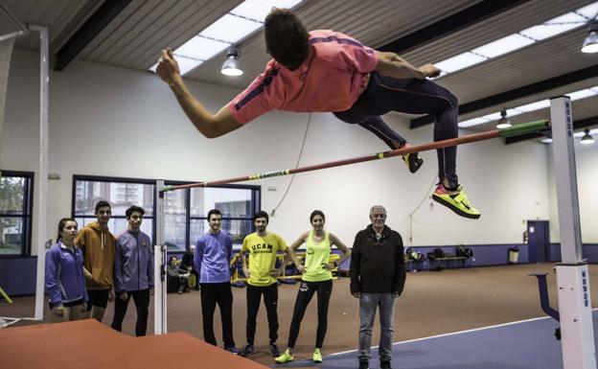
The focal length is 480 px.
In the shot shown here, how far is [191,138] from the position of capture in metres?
10.5

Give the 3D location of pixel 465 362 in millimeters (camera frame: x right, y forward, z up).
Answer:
(1435, 4168, -1539)

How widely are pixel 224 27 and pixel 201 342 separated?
6.23m

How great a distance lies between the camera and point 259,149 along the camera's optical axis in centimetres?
1139

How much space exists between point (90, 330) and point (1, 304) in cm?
547

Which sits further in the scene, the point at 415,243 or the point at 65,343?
the point at 415,243

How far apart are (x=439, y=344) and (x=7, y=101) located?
8.11m

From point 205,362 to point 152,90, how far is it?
8306mm

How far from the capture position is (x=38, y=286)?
646cm

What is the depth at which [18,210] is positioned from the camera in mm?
8766

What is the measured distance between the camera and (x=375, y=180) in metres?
13.5

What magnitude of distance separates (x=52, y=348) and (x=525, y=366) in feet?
11.9

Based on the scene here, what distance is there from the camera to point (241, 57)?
938cm

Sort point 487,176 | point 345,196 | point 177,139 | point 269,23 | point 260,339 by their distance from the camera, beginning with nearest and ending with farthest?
point 269,23
point 260,339
point 177,139
point 345,196
point 487,176

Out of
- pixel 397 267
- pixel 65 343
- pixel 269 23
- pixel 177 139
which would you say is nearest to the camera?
pixel 269 23

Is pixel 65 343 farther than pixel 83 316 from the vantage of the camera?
No

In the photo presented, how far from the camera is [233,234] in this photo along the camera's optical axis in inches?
459

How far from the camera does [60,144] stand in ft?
29.5

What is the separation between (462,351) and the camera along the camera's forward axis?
4.59 m

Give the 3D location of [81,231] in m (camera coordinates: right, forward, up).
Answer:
(-1.98, 4.41, -0.43)

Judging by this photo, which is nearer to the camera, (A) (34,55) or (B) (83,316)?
(B) (83,316)

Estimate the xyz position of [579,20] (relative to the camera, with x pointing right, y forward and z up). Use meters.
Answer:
(4.86, 8.38, 2.84)

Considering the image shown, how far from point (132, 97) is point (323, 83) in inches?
342
